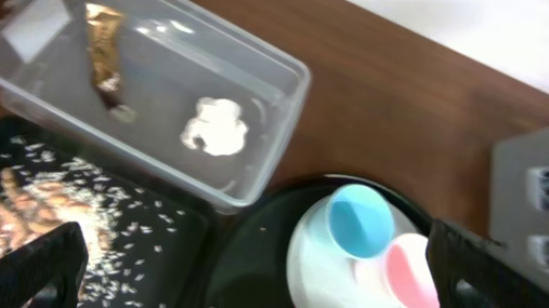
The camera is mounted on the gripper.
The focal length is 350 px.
> If the pink cup at (394, 277) were dragged vertically to the bottom of the photo, would the bottom-left quarter contain it? Return JSON.
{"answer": "no"}
> If this photo were rotated 180 degrees, which side would the pink cup at (394, 277) be on, left or right? Return JSON.
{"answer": "left"}
> Between saying the black tray at (166, 288) is on the photo's right and saying it is on the photo's left, which is accurate, the first or the second? Return JSON.
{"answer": "the second"}
